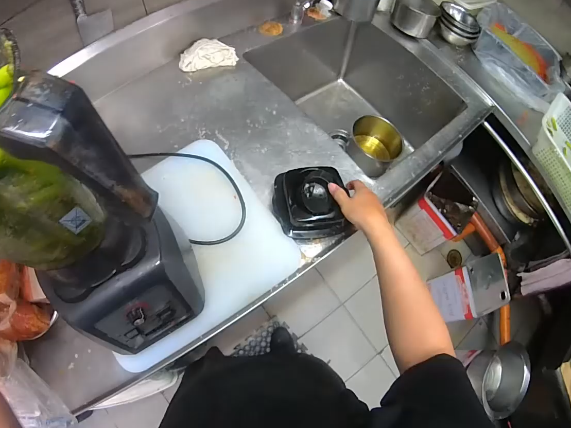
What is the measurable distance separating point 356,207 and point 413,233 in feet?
3.531

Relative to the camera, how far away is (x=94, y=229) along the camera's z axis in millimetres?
270

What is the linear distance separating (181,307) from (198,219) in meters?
0.183

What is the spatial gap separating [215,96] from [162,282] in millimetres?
545

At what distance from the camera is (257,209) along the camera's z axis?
602 mm

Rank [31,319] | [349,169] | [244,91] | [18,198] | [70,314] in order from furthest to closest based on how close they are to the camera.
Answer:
[244,91] → [349,169] → [31,319] → [70,314] → [18,198]

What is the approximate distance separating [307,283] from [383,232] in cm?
99.1

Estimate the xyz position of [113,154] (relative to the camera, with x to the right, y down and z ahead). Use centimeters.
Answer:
(-10.6, -4.0, 17.6)

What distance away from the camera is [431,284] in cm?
144.8

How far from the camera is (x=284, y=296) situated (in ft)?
4.515

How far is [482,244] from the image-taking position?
1643 mm

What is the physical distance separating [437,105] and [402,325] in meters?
0.912

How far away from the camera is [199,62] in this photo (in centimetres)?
76.4

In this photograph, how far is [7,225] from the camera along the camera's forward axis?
171mm

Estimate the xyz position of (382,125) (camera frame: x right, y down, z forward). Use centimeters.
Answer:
(35.7, -31.6, 107.7)

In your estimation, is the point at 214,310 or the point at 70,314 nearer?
the point at 70,314

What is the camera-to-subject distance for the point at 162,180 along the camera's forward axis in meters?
0.603

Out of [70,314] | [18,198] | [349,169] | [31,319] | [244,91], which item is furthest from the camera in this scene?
[244,91]

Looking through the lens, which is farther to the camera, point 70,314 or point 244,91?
point 244,91

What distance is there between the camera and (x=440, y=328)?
1.233ft

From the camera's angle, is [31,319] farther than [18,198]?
Yes

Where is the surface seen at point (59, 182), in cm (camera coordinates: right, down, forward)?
(-16.3, -2.6, 18.8)

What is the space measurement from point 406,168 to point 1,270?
2.880ft
